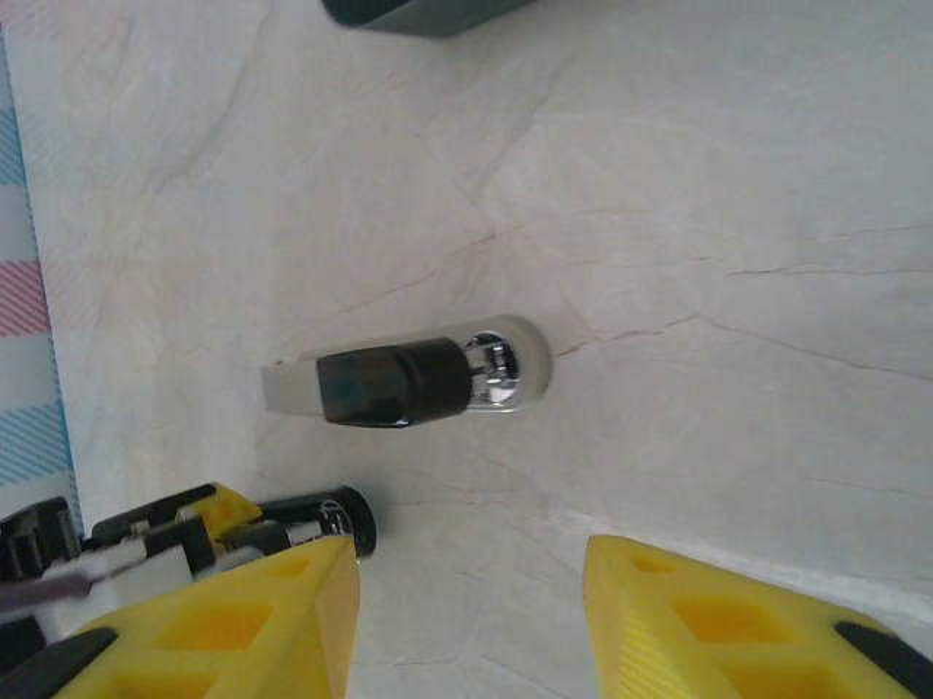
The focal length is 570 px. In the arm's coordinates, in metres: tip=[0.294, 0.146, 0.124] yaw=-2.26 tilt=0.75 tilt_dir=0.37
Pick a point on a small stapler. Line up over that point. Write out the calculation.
Small stapler: pixel (407, 383)
Where the gripper would land: (697, 424)
Gap right in the image ≈ -0.068 m
Gap up in the image ≈ 0.015 m
Image right, in the arm's axes = (cos(yaw), sin(yaw)) = (cos(-2.26), sin(-2.26)) = (-0.636, -0.772)
Image up, in the arm's axes = (-sin(yaw), cos(yaw)) = (0.772, -0.636)
Move = gap right × image right + gap up × image up = -0.068 × (-0.636, -0.772) + 0.015 × (0.772, -0.636) = (0.055, 0.043) m
New position = tip + move = (0.294, 0.146) + (0.055, 0.043) = (0.349, 0.189) m
Length of the move = √(0.055² + 0.043²) = 0.070 m
Lined up to begin with (within 0.02 m)? 0.070 ≥ 0.02, so no
